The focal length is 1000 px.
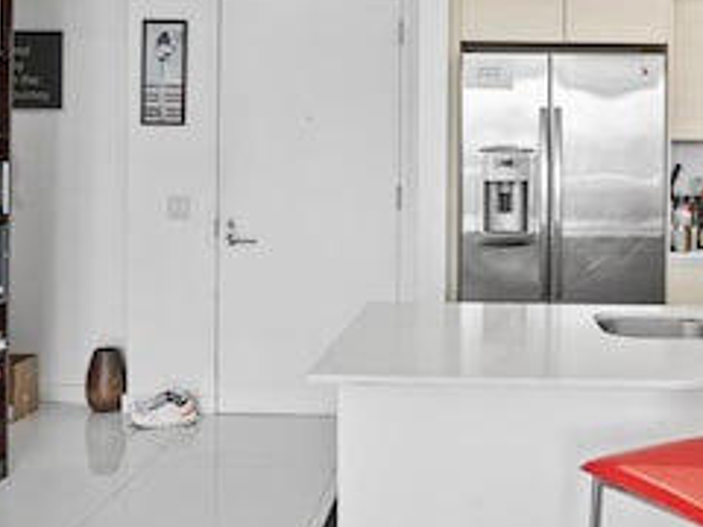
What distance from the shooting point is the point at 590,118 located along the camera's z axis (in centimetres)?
404

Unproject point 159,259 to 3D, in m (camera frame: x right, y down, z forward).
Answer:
(-0.91, -0.04, 5.08)

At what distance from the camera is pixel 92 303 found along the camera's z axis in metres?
5.28

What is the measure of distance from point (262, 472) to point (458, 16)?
2025 mm

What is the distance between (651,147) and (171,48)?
238 cm

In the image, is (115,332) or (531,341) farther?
(115,332)

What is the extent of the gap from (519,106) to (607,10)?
57 cm

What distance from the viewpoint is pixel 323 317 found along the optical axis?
500 cm

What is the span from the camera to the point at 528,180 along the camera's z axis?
4.07 m

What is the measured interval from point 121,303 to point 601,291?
2.45m

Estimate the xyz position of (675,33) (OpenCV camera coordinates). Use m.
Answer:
(1.45, -1.03, 4.29)

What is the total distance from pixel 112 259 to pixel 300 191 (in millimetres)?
1020

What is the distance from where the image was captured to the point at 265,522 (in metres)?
3.61

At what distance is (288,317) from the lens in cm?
503

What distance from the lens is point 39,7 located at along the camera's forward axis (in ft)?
16.8

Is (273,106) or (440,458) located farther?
(273,106)

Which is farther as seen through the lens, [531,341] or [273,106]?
[273,106]

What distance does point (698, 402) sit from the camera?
2.16 meters

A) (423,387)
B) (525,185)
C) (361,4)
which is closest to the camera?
(423,387)

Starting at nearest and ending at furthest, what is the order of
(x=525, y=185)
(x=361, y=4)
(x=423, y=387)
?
(x=423, y=387)
(x=525, y=185)
(x=361, y=4)

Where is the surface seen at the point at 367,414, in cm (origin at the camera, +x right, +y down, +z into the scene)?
(4, 32, 222)

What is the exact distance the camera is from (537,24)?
4.10 meters

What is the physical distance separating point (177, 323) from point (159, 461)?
3.00ft
